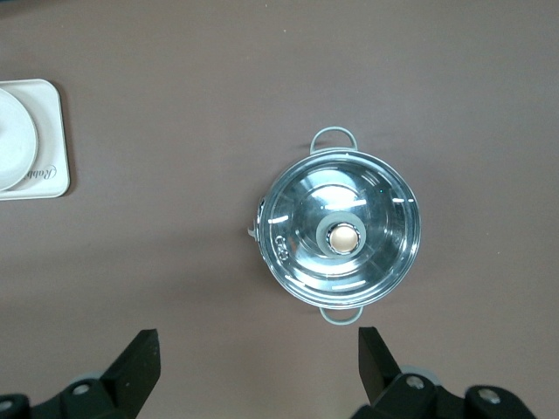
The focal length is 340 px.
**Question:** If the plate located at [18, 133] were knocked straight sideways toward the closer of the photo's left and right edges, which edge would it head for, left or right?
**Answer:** left

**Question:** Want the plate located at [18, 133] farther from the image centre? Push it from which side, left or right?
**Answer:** right

